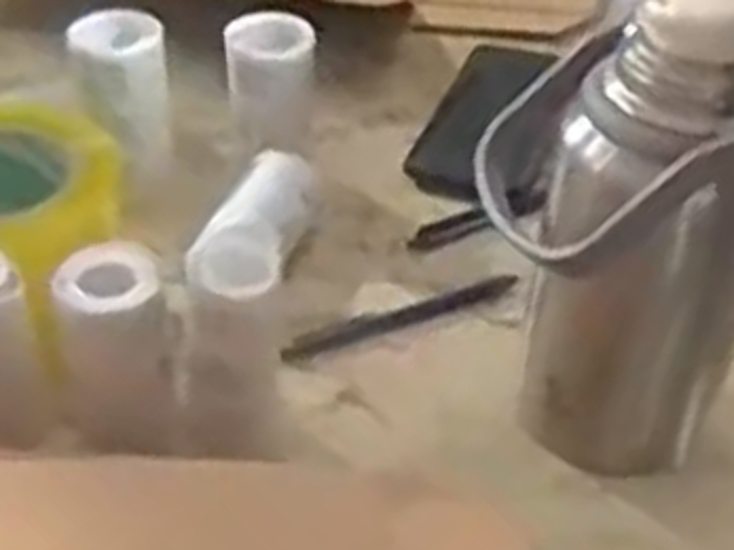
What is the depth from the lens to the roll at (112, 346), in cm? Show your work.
Edge pixels: (107, 241), (140, 453)
Actual size across the line of sight ≈ 10.1 cm
Apparent size = sqrt((140 - 107)^2 + (453 - 241)^2) = 215 px
Focal length ≈ 1430 px
Distance = focal length * actual size / apparent size = 1430 * 10.1 / 215 = 67.2 cm
